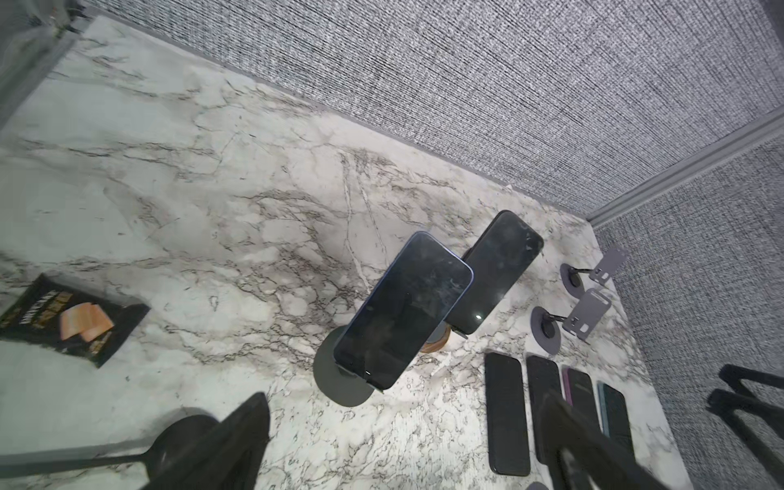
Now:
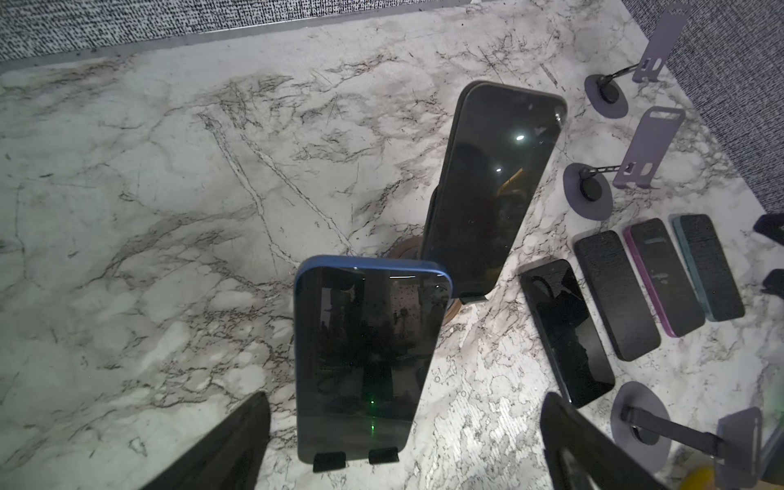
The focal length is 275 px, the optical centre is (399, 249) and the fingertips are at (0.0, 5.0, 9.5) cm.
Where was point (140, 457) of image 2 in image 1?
[211, 310]
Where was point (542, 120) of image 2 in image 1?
[528, 244]
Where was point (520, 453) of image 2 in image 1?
[446, 482]
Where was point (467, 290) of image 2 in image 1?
[456, 324]
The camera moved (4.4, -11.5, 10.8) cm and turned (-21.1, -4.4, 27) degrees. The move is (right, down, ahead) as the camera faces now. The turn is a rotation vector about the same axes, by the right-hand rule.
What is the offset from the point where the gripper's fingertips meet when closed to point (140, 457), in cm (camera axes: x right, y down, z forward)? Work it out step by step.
In image 1: (211, 310)
Lens distortion: small
Without the rotation = (211, 310) rotated by (21.1, 4.4, -27) degrees = (271, 277)
Disparity in y = 277 - 457 = -180 px
Pixels from centre = 277 - 249 = 28 px
Depth = (focal length · move down - pixels from centre · move ahead) / disparity = (275 · (-11.5) - 28 · 10.8) / (-180) = (-3162.5 - 302.4) / (-180) = -3464.9 / (-180) = 19.2 cm
Right of the camera ≈ -18.2 cm
Down from the camera ≈ 13.6 cm
Offset = (right, down, depth) - fingertips = (-18.2, 13.6, 19.2) - (0.0, 5.0, 9.5) = (-18.2, 8.6, 9.7) cm
If I closed now, would that point be between the fingertips? no
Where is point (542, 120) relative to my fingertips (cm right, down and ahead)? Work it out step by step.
In image 1: (528, 244)
Lens distortion: small, but non-square pixels can throw off triangulation
Estimated depth ≈ 15.8 cm
Right of the camera ≈ 8.2 cm
Down from the camera ≈ -7.0 cm
Offset = (right, down, depth) - fingertips = (8.2, -7.0, 15.8) - (0.0, 5.0, 9.5) = (8.2, -12.0, 6.3) cm
If I closed now, would that point be between the fingertips? no
